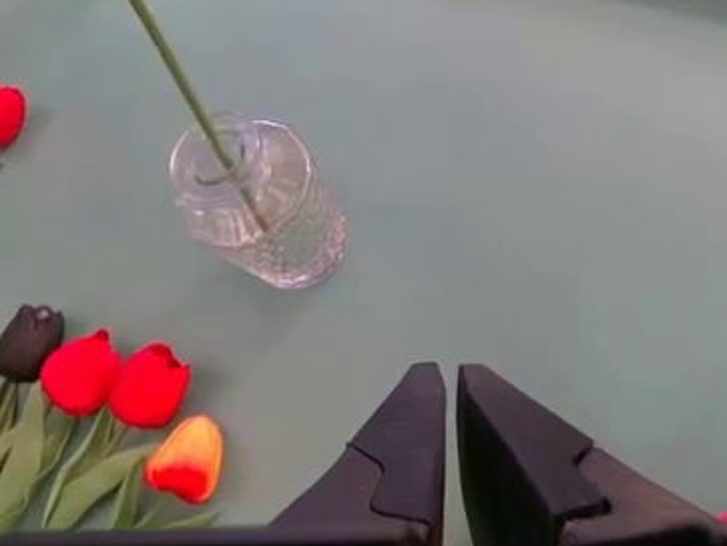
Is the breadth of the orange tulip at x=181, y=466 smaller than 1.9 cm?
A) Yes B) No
B

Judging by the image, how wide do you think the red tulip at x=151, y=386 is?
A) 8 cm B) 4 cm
B

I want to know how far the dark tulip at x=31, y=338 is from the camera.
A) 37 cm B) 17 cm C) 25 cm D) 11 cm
A

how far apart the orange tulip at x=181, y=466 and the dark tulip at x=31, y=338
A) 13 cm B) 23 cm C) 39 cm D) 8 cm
A

